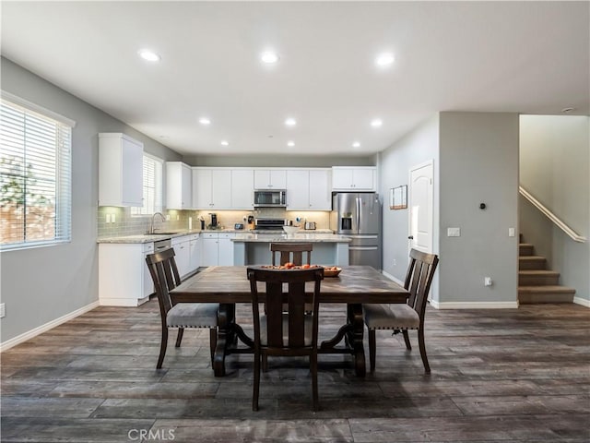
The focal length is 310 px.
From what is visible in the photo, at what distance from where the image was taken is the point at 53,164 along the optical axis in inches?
134

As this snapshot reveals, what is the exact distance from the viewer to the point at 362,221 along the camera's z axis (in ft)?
21.3

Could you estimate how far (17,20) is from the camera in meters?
2.23

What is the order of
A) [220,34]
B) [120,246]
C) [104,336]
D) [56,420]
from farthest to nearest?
[120,246] > [104,336] > [220,34] > [56,420]

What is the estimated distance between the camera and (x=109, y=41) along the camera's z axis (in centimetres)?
249

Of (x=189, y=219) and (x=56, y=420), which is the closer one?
(x=56, y=420)

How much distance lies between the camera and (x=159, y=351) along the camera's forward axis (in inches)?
110

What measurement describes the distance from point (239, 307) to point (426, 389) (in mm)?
2621

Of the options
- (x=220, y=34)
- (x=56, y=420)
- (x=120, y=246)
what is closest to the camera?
(x=56, y=420)

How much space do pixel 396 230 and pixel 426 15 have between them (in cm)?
407

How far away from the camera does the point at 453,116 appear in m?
4.15

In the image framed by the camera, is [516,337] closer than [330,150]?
Yes

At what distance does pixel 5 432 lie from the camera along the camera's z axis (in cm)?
174

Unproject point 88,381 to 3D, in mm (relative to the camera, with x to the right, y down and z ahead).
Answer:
(-1521, 1181, 2287)

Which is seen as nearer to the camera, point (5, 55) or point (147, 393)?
point (147, 393)

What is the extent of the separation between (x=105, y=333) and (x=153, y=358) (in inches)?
36.7

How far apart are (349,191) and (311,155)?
128cm

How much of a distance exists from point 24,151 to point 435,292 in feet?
16.5

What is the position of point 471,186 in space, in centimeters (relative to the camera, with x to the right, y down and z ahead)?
(239, -47, 419)

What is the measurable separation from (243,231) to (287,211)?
121 centimetres

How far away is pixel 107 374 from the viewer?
94.1 inches

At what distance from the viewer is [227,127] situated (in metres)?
4.97

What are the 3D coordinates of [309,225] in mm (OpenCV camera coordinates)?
(344, 100, 7453)
